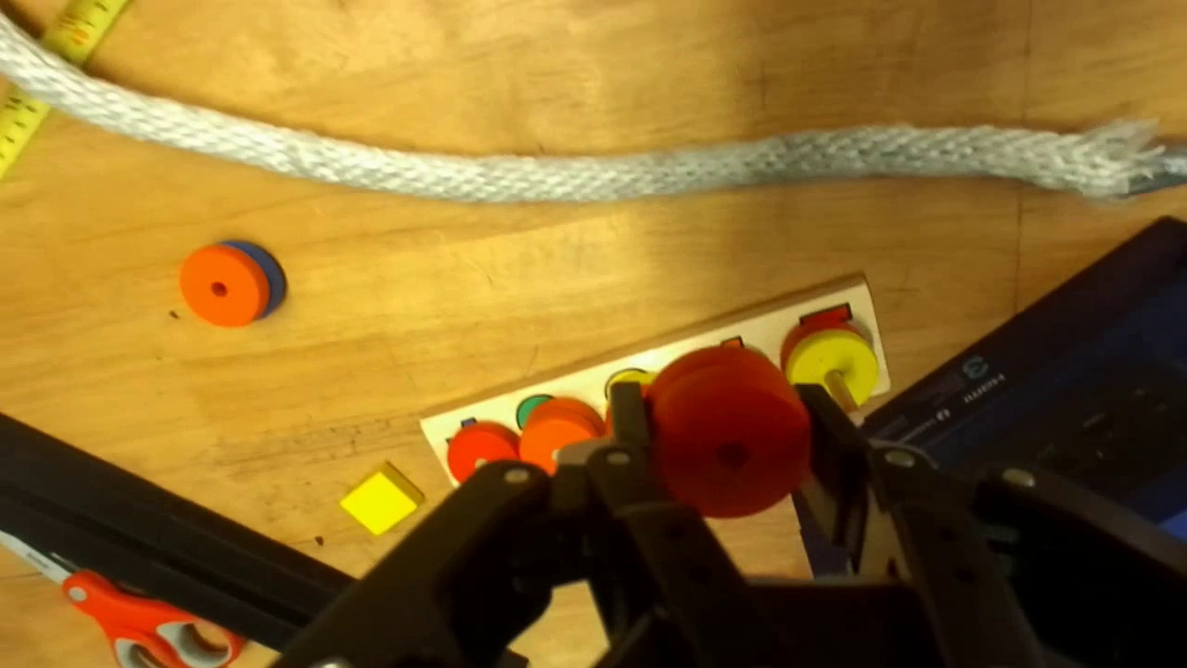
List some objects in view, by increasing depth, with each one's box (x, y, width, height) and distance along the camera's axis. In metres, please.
orange wooden disc: [652, 367, 158, 151], 0.154 m
white braided rope: [0, 14, 1158, 188], 0.254 m
dark blue box: [862, 218, 325, 321], 0.267 m
yellow wooden disc: [785, 329, 94, 76], 0.299 m
orange wooden disc: [180, 244, 90, 83], 0.305 m
blue wooden disc: [220, 240, 67, 79], 0.307 m
wooden peg board: [420, 276, 470, 209], 0.307 m
orange wooden disc: [519, 397, 86, 77], 0.314 m
orange wooden disc: [447, 422, 71, 60], 0.332 m
yellow wooden block: [340, 462, 84, 73], 0.359 m
black plastic bar: [0, 414, 355, 236], 0.366 m
red-handled scissors: [0, 532, 244, 136], 0.402 m

